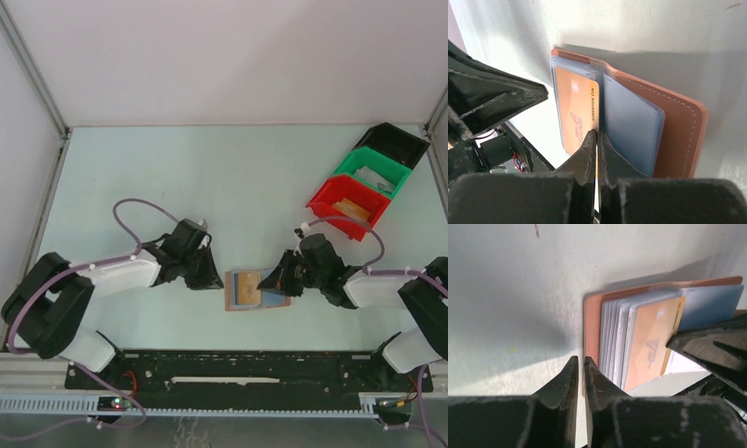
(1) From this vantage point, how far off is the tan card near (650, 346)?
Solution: 17.7 cm
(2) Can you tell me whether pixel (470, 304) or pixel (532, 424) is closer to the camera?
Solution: pixel (532, 424)
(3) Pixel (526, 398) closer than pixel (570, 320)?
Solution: yep
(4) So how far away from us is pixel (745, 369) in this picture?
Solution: 18.7 cm
